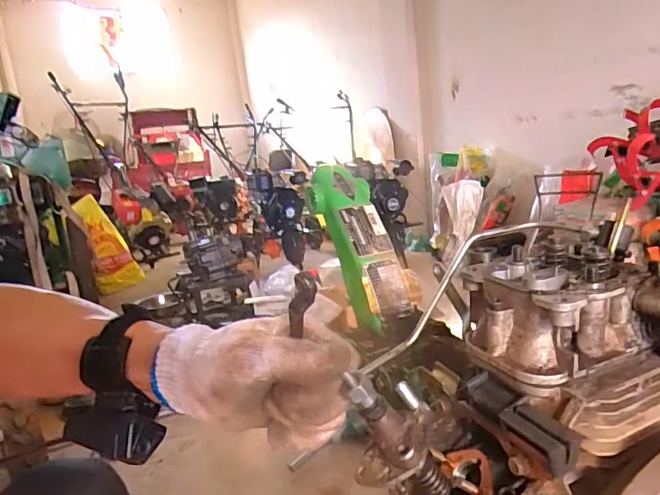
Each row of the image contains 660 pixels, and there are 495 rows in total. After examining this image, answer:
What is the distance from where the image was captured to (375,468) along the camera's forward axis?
1.105 feet

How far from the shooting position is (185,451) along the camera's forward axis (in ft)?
5.067

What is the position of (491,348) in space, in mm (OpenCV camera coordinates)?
(117, 73, 346)

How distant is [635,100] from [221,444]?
2.436m

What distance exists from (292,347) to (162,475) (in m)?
1.373

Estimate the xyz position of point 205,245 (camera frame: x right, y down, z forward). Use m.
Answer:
(-0.614, -0.010, 2.469)

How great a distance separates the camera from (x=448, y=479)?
366mm

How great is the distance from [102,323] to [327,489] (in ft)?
3.543

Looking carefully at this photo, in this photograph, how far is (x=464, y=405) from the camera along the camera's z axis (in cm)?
35.7

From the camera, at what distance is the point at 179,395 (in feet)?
1.190

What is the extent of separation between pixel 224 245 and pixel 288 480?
4.490 feet

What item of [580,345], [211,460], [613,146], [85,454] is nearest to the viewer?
[580,345]

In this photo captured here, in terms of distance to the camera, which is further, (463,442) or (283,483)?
(283,483)

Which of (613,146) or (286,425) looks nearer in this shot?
(286,425)

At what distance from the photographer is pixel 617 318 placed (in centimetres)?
32.7

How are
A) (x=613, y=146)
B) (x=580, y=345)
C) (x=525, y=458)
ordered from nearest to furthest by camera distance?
1. (x=525, y=458)
2. (x=580, y=345)
3. (x=613, y=146)

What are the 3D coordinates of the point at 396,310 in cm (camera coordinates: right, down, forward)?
(9.2, 8.7, 67.2)

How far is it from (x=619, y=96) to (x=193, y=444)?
2538 millimetres

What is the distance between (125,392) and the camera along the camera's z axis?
386mm

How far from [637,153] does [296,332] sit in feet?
6.945

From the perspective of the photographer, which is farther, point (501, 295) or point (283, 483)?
point (283, 483)

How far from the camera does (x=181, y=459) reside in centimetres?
151.9

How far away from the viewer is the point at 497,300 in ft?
1.137
